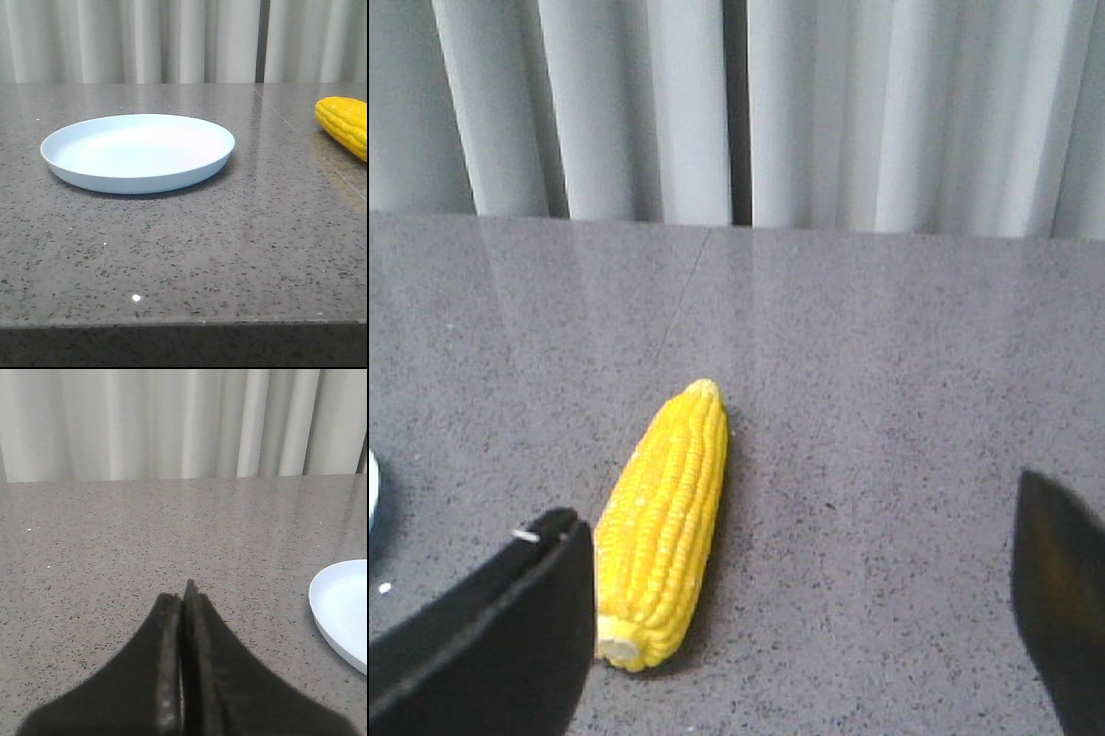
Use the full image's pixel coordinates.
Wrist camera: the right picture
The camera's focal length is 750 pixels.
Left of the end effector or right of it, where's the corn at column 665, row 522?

Left

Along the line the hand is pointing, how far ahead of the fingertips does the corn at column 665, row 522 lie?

18.3 cm

